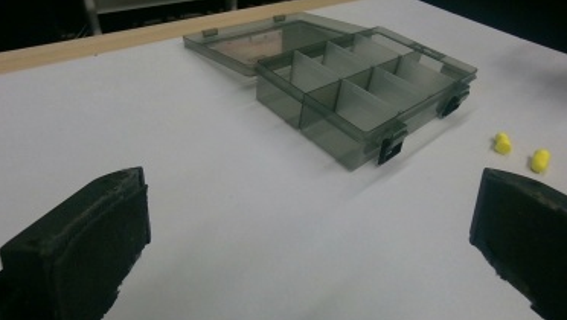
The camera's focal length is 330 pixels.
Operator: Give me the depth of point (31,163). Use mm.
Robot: Roughly 242 mm from the viewpoint.
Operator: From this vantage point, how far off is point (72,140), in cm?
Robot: The depth is 26 cm.
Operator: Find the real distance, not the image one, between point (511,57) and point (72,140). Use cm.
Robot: Roughly 58 cm in a straight line.
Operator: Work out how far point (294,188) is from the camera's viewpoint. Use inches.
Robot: About 10 in from the camera.
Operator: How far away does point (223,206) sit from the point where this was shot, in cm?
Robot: I'd estimate 23 cm.
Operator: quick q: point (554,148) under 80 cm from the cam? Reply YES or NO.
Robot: YES.
